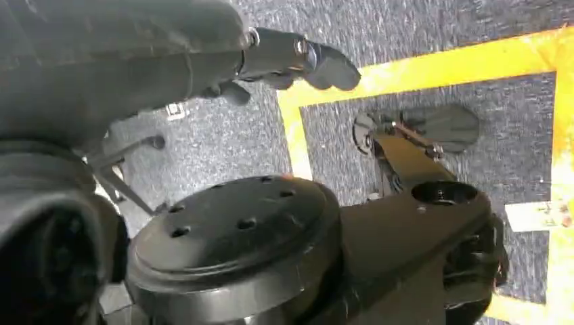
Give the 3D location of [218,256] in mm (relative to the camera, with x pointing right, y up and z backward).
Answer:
(-27, -36, -116)

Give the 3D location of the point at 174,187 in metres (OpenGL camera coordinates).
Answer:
(-0.278, -0.056, -0.730)

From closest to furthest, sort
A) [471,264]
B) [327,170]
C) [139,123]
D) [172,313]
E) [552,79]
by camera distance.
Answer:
1. [172,313]
2. [471,264]
3. [552,79]
4. [327,170]
5. [139,123]

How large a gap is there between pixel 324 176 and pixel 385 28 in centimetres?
26.2

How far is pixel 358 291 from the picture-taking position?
0.433ft

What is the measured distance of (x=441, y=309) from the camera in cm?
16.2

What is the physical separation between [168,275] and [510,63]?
0.474m

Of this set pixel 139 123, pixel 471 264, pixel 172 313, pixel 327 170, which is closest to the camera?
pixel 172 313

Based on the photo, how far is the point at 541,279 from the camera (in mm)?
424

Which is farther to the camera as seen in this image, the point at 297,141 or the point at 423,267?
the point at 297,141

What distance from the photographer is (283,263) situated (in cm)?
11.3

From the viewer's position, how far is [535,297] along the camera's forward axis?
1.418ft

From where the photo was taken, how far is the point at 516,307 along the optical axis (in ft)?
1.462

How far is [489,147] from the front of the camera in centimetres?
41.8

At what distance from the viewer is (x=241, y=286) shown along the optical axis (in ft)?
0.355

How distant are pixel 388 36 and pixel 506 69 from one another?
165 mm

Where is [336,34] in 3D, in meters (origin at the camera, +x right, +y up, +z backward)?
(0.082, 0.213, -0.479)

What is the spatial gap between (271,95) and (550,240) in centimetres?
49.0

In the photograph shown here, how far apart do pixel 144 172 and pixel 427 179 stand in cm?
72.3

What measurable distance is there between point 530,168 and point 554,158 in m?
0.029

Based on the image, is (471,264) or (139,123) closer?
(471,264)

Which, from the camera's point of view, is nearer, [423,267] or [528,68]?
[423,267]

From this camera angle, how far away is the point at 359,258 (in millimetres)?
151
